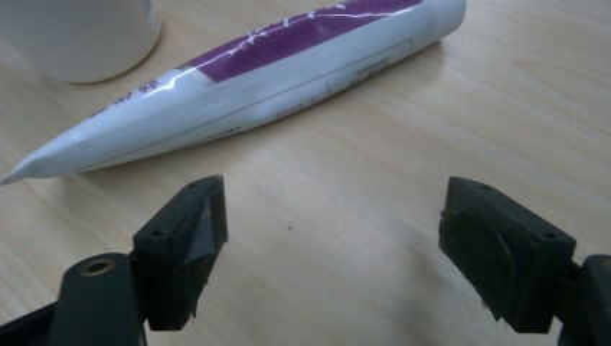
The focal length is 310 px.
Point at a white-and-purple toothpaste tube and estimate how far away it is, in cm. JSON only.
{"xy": [261, 77], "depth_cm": 13.2}
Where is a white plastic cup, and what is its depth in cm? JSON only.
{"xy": [84, 39], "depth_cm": 14.3}
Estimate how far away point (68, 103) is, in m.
0.163
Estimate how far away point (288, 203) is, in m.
0.131
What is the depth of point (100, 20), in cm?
14.2
